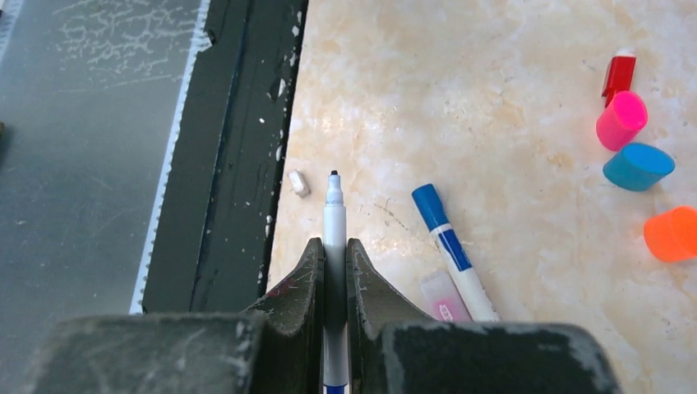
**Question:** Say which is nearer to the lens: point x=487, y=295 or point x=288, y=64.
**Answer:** Going with point x=487, y=295.

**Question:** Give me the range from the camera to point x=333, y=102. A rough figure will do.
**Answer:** About 12 inches.

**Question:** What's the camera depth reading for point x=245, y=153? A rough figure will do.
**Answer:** Somewhere near 13 inches.

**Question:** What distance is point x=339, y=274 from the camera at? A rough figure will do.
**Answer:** Looks like 4 inches.

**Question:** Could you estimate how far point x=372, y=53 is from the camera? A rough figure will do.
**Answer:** Roughly 12 inches from the viewpoint.

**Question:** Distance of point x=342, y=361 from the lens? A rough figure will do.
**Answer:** Looks like 4 inches.

